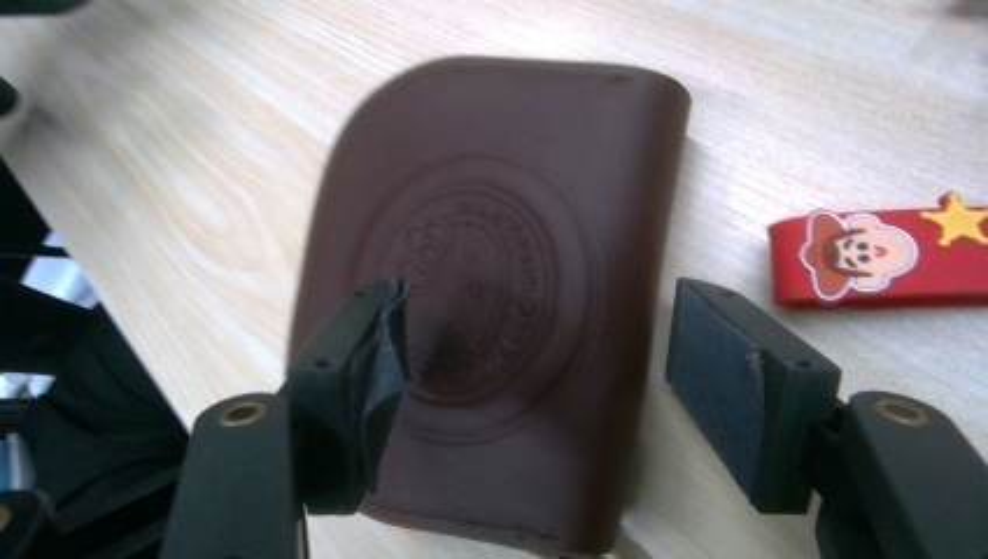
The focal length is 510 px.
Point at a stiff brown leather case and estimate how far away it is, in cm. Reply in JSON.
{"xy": [495, 196], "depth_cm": 11.1}
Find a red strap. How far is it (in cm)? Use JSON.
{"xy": [886, 257], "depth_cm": 8.8}
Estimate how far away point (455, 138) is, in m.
0.12
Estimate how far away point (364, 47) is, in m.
0.17
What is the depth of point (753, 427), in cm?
6.8
